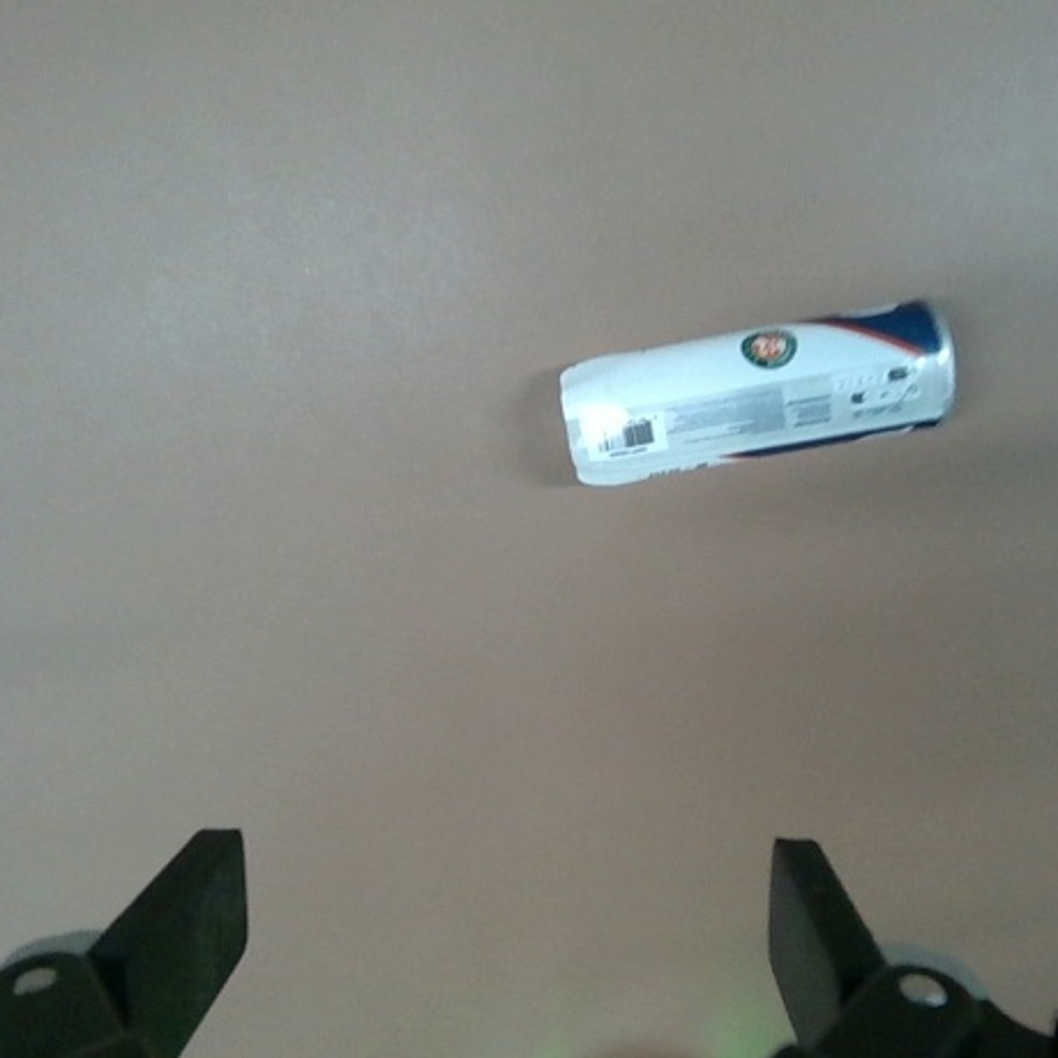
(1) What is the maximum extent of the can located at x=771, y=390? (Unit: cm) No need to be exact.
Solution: 21
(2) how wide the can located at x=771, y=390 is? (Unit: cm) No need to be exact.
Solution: 7
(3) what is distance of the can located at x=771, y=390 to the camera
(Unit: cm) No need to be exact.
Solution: 49
